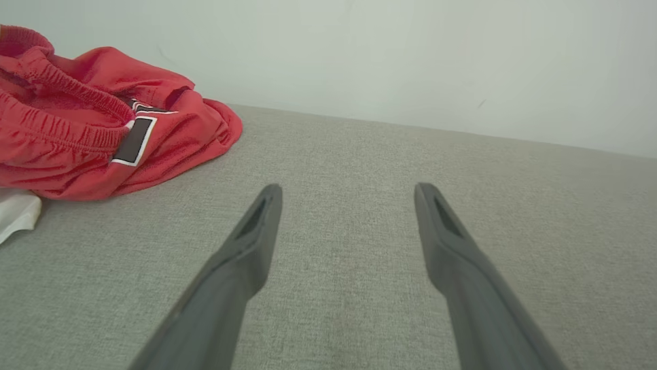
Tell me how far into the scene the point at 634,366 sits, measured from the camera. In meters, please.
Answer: 0.190m
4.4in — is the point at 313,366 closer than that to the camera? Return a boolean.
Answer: false
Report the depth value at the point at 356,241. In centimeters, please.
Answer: 25.3cm
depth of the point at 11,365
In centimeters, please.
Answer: 17.4cm
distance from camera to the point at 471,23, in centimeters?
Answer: 54.9cm
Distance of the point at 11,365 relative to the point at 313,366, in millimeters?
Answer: 162mm
